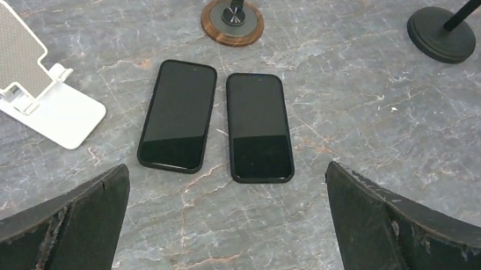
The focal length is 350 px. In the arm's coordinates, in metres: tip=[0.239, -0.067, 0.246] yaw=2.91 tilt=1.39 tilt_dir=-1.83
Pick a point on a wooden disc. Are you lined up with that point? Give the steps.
Wooden disc: pixel (234, 40)
Going straight down, the gripper lands at: (197, 259)
Offset right in the image ≈ 0.036 m
Offset up in the image ≈ 0.294 m
Image right, in the arm's axes = (cos(yaw), sin(yaw)) = (cos(2.91), sin(2.91)) = (-0.973, 0.230)
Image up, in the arm's axes = (-sin(yaw), cos(yaw)) = (-0.230, -0.973)
Move = offset right · image right + offset up · image up = 0.036 · (-0.973, 0.230) + 0.294 · (-0.230, -0.973) = (-0.103, -0.278) m
Target = tip + move = (0.239, -0.067) + (-0.103, -0.278) = (0.136, -0.345) m
Distance to move = √((-0.103)² + (-0.278)²) = 0.296 m
Lined up (within 0.02 m)? 0.296 ≥ 0.02, so no
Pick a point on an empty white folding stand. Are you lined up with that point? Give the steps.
Empty white folding stand: pixel (29, 71)
Going straight down, the gripper lands at: (197, 259)
Offset right in the image ≈ -0.185 m
Offset up in the image ≈ 0.167 m
Image right, in the arm's axes = (cos(yaw), sin(yaw)) = (cos(2.91), sin(2.91)) = (-0.973, 0.230)
Image up, in the arm's axes = (-sin(yaw), cos(yaw)) = (-0.230, -0.973)
Move = offset right · image right + offset up · image up = -0.185 · (-0.973, 0.230) + 0.167 · (-0.230, -0.973) = (0.142, -0.205) m
Target = tip + move = (0.239, -0.067) + (0.142, -0.205) = (0.381, -0.272) m
Distance to move = √(0.142² + (-0.205)²) = 0.249 m
Lined up (within 0.02 m)? 0.249 ≥ 0.02, so no
